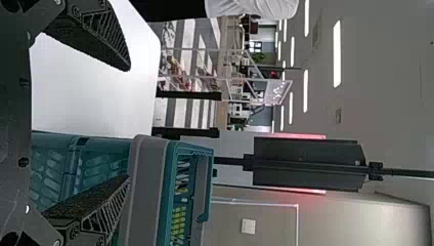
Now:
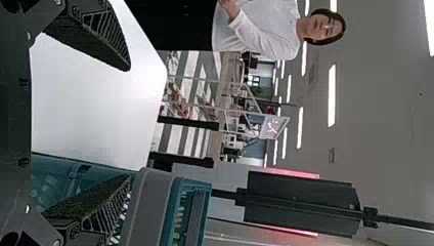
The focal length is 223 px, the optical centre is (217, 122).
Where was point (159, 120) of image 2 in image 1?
[161, 94]
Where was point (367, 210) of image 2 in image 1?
[373, 165]
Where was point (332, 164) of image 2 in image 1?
[339, 125]
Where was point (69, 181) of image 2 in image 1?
[70, 153]
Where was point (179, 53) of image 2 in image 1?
[175, 24]
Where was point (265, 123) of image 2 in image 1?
[268, 88]
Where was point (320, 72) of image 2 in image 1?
[324, 30]
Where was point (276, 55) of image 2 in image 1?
[274, 15]
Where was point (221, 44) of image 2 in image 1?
[215, 9]
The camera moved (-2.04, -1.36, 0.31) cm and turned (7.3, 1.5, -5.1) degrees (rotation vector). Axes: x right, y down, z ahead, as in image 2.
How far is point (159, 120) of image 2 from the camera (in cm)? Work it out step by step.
Same point in image 1: (161, 94)
Lens distortion: small
Corrected for the turn = (161, 94) rotated by (-7.3, -1.5, 5.1) degrees = (157, 117)
Shift in y = 117 - 120 = -3 px, too small to triangulate
Depth by eye ≈ 185.6 cm
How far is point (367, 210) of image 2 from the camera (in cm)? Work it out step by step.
Same point in image 1: (373, 165)
Lens distortion: small
Corrected for the turn = (373, 165) rotated by (-7.3, -1.5, 5.1) degrees = (364, 208)
Shift in x = 364 - 367 = -3 px, too small to triangulate
Depth by eye ≈ 129.5 cm
